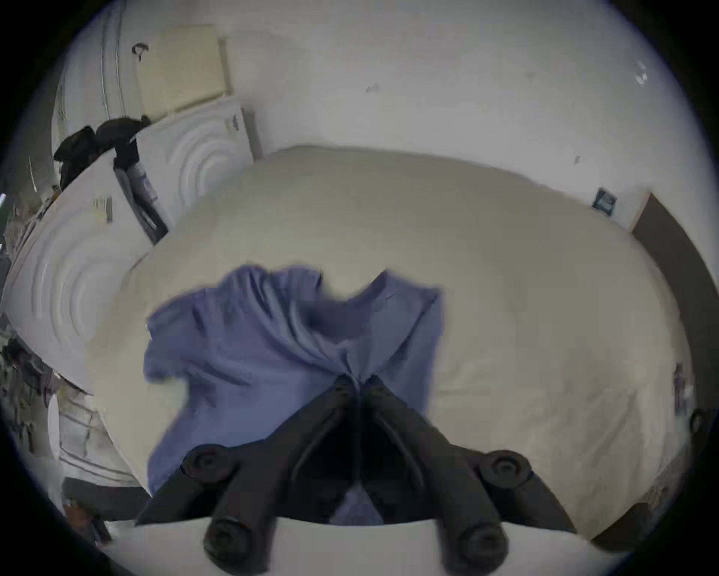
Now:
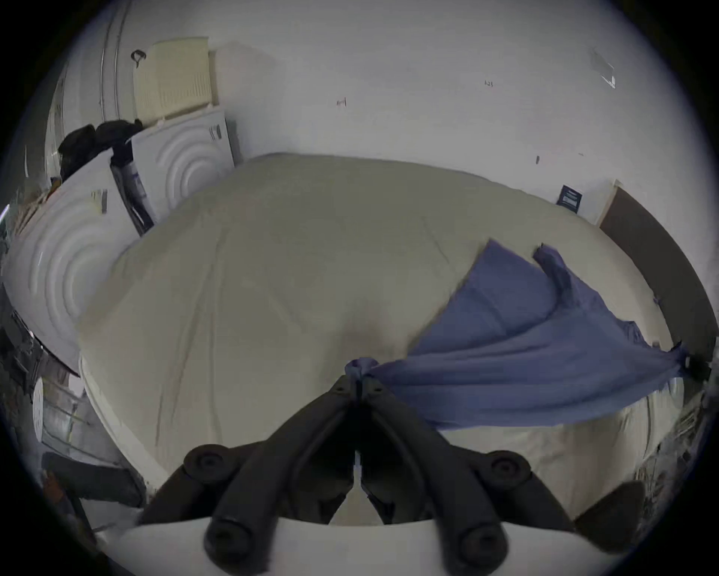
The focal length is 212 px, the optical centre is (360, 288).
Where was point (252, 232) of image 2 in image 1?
[288, 249]
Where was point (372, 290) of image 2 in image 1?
[454, 340]
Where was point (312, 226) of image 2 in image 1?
[366, 244]
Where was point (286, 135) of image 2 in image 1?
[311, 126]
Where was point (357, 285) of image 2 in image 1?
[437, 333]
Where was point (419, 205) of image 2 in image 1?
[479, 215]
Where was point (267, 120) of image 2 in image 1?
[288, 110]
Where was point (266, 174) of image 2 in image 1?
[294, 170]
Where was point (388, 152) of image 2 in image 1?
[424, 146]
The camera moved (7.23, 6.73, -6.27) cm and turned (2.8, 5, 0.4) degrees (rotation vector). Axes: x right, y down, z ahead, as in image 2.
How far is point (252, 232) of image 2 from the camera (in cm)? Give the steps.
Same point in image 1: (288, 249)
Lens distortion: too large to triangulate
Estimated depth ≈ 39.0 cm
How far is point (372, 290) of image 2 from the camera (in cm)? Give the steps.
Same point in image 1: (454, 340)
Lens distortion: too large to triangulate
Estimated depth ≈ 29.4 cm
